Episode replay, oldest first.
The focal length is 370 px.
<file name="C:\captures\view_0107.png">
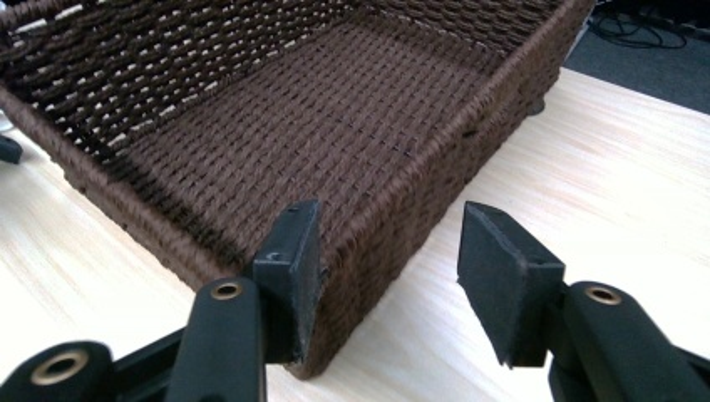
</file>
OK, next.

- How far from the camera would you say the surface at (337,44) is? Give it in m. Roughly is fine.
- 0.41 meters.
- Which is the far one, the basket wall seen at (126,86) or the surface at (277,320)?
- The basket wall seen at (126,86).
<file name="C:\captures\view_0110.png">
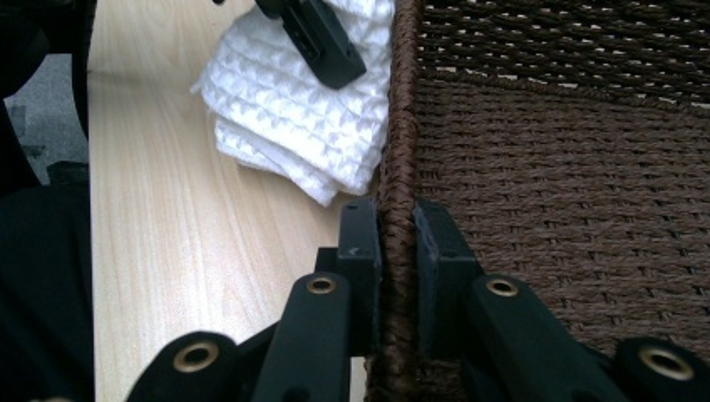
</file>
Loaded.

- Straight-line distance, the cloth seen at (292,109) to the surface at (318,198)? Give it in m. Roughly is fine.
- 0.05 meters.
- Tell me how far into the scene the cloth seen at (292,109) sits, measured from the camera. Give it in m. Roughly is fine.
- 0.18 meters.
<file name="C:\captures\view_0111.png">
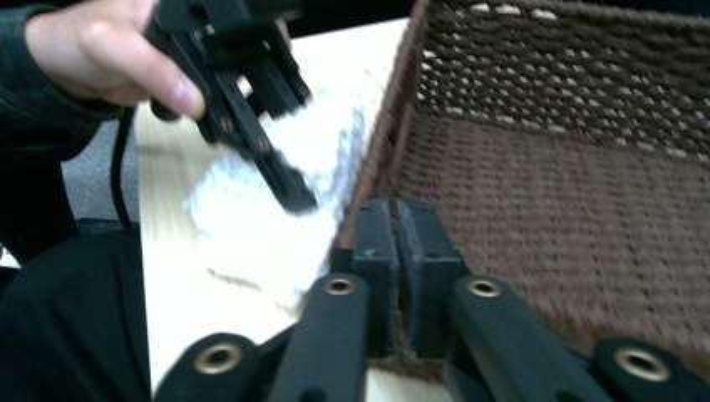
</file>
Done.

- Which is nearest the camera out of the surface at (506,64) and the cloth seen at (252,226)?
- The cloth seen at (252,226).
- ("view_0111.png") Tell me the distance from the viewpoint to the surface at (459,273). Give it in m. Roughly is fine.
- 0.07 meters.
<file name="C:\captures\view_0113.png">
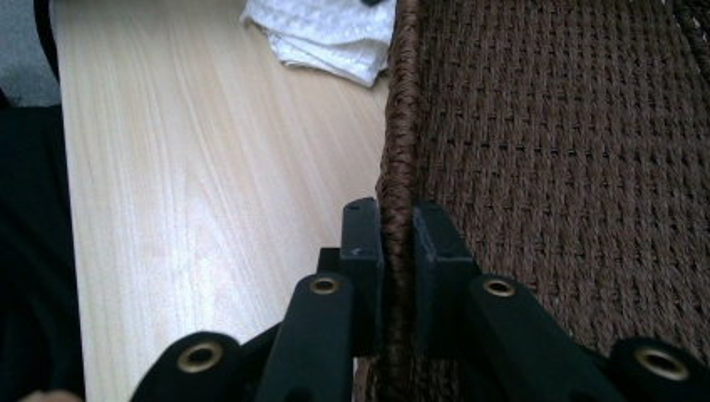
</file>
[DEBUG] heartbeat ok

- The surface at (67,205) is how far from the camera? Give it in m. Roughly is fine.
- 0.29 meters.
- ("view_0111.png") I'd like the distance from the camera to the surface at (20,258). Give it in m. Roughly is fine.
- 0.41 meters.
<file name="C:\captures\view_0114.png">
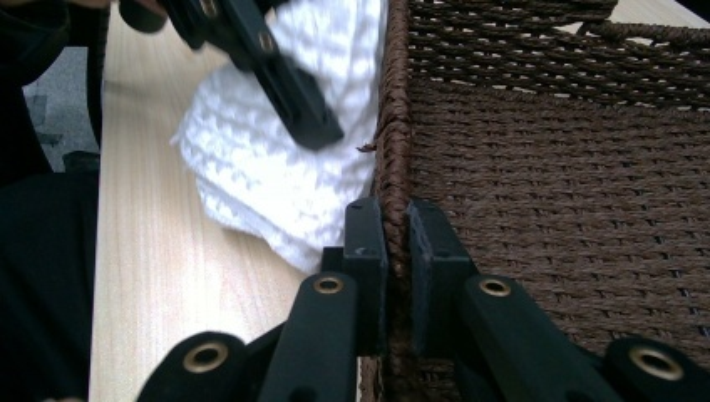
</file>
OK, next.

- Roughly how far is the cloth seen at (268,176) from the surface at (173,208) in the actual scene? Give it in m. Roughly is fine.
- 0.10 meters.
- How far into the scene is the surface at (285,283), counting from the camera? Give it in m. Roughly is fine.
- 0.20 meters.
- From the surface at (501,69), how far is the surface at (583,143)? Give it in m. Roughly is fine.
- 0.08 meters.
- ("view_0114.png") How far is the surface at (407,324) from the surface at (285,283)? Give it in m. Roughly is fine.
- 0.13 meters.
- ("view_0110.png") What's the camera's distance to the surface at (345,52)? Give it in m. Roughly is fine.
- 0.16 meters.
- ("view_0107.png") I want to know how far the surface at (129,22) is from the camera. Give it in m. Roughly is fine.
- 0.28 meters.
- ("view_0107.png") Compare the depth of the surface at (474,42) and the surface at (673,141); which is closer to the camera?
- The surface at (673,141).
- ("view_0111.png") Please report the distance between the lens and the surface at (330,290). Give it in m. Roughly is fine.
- 0.07 meters.
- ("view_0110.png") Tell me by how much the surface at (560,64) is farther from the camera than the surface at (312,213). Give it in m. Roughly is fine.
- 0.04 meters.
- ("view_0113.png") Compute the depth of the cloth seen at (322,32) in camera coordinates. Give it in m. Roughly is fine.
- 0.28 meters.
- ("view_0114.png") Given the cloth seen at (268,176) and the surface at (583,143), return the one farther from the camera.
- The surface at (583,143).
